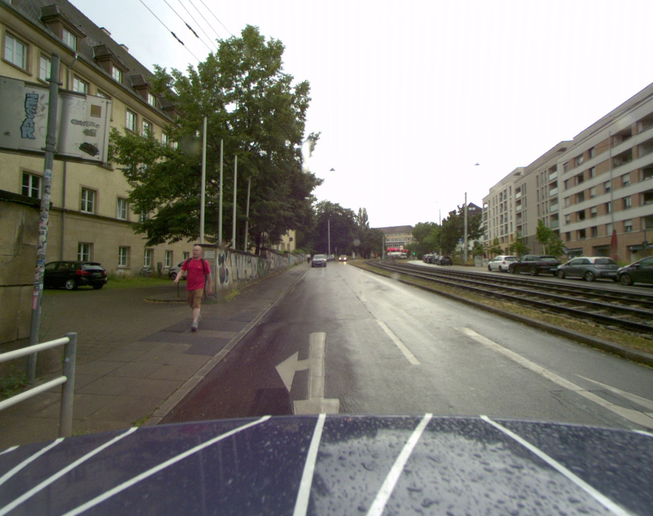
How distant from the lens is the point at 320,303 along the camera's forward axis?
435 inches

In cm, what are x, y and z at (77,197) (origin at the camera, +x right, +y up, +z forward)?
(-1714, 413, 2138)

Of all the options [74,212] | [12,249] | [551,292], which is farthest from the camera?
[74,212]

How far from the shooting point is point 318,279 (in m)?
20.7

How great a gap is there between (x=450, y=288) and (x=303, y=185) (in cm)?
1330

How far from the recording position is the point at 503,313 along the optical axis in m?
7.91

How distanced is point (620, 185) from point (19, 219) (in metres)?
56.1

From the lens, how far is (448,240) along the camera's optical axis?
5639 cm

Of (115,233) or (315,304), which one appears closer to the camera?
(315,304)

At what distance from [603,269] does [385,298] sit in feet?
50.2

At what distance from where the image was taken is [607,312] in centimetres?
847

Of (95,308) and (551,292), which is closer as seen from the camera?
(95,308)

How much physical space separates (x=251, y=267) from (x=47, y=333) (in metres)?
11.3

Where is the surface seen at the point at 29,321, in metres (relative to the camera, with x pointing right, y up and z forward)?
(-3.35, -0.72, 3.49)

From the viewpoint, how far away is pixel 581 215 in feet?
163

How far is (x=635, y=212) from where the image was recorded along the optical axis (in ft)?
126

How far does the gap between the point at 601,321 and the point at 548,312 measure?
107cm

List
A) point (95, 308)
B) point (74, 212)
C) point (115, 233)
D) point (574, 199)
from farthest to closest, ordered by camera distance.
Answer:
point (574, 199) → point (115, 233) → point (74, 212) → point (95, 308)

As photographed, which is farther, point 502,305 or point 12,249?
point 502,305

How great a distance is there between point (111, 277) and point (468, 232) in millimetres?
44678

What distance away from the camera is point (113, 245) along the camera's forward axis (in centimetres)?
2410

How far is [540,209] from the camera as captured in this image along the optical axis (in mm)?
62050

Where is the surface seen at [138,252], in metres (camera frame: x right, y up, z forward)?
(-16.16, 0.47, 26.79)
